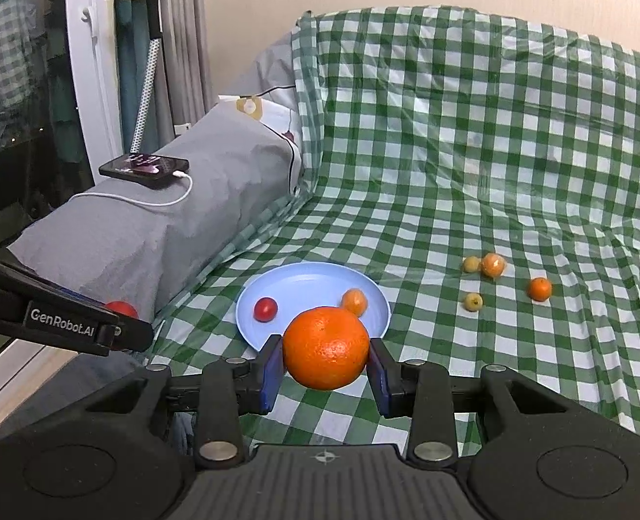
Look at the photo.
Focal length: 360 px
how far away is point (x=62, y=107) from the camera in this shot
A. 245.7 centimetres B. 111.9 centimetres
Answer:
B
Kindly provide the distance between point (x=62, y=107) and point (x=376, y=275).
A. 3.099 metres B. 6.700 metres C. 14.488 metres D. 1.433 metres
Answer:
D
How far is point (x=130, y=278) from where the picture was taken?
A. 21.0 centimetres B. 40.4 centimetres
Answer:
B
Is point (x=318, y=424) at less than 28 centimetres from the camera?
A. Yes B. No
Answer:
B
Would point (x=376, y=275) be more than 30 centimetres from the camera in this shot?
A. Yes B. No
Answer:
A
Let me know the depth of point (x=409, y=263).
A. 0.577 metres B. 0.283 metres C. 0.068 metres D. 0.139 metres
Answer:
A
